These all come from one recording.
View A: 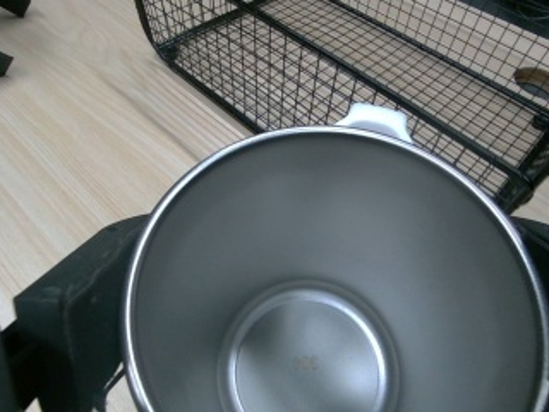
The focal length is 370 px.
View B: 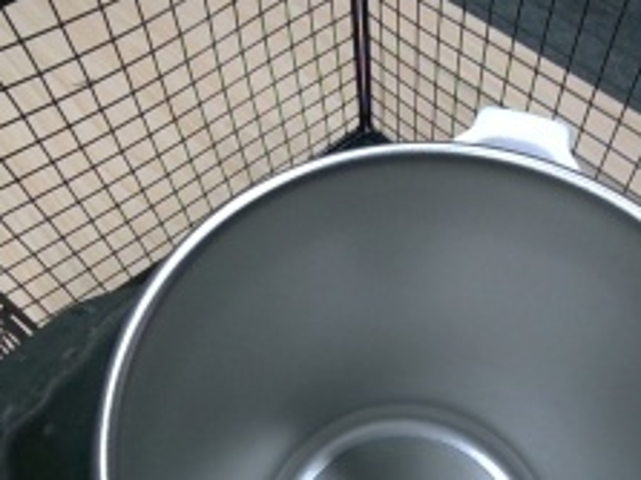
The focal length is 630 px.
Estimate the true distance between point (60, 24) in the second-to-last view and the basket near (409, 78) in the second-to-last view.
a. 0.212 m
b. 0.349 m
b. 0.349 m

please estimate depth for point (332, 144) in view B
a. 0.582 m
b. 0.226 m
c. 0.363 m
c. 0.363 m

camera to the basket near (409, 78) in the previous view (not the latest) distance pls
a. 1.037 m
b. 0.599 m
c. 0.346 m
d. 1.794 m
c. 0.346 m

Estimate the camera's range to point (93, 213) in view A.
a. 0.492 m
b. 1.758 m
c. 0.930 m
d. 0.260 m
d. 0.260 m

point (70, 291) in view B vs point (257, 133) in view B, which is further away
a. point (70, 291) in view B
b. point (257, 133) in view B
b. point (257, 133) in view B

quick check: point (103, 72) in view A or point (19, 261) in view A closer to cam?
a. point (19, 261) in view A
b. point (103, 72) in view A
a. point (19, 261) in view A

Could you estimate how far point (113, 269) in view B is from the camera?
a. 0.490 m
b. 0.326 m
b. 0.326 m

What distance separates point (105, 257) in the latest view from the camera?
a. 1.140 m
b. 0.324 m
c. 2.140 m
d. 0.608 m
b. 0.324 m

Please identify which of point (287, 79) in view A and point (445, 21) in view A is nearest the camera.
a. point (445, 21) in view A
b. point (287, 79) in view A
b. point (287, 79) in view A

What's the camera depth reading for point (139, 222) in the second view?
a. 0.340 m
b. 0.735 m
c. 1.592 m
a. 0.340 m

